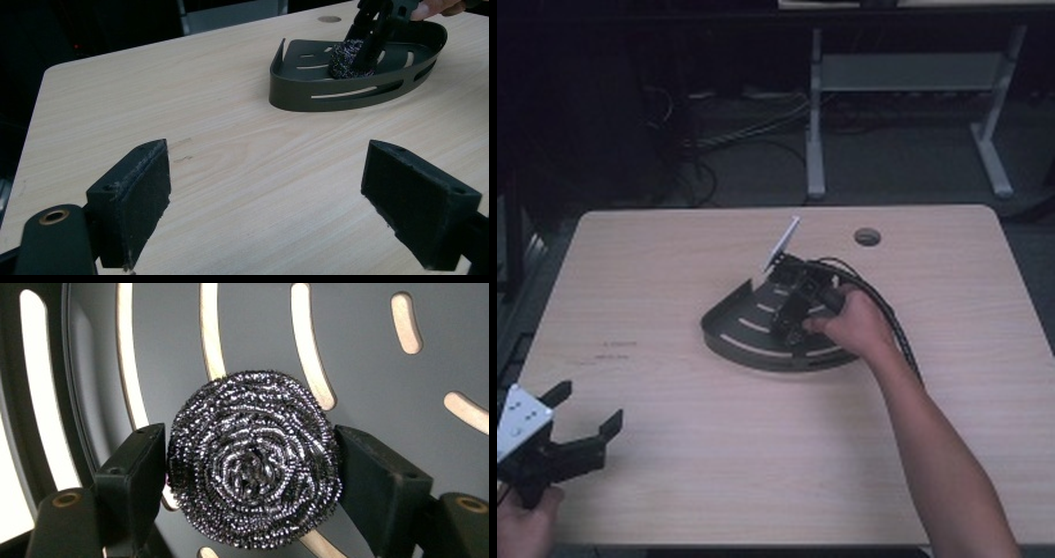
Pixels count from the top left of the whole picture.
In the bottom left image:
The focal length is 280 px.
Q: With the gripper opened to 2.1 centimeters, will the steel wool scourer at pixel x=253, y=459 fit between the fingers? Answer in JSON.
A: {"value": false}
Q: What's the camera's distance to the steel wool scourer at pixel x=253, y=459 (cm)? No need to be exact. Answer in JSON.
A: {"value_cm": 7}
